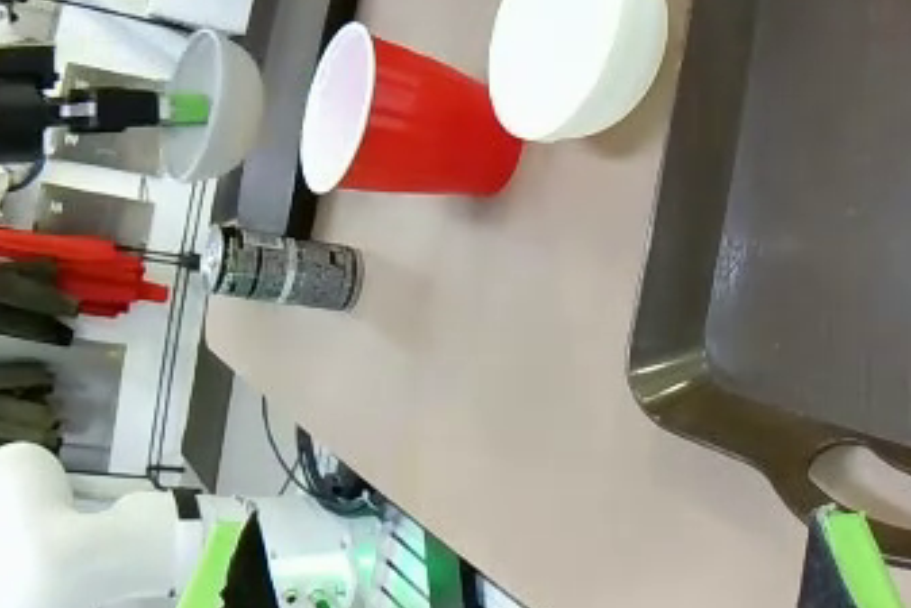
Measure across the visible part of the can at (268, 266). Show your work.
Real size: about 12.2 cm
Opposite edges: (200, 256), (361, 280)
Size in pixels = sqrt((361 - 200)^2 + (280 - 256)^2) = 163 px
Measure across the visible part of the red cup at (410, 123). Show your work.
Real size: about 7.5 cm
Opposite edges: (410, 189), (412, 51)
Size in pixels = sqrt((412 - 410)^2 + (189 - 51)^2) = 138 px
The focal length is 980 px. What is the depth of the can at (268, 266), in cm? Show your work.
Depth = focal length * real size / size in pixels = 980 * 12.2 / 163 = 73.3 cm
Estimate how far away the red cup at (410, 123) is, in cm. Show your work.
Depth = focal length * real size / size in pixels = 980 * 7.5 / 138 = 53.3 cm
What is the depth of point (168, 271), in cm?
378.5
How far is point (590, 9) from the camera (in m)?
0.435
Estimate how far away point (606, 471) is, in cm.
45.3
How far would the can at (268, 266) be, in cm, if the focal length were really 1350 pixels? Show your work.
Depth = focal length * real size / size in pixels = 1350 * 12.2 / 163 = 101.0 cm
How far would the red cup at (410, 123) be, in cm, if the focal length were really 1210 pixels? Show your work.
Depth = focal length * real size / size in pixels = 1210 * 7.5 / 138 = 65.8 cm
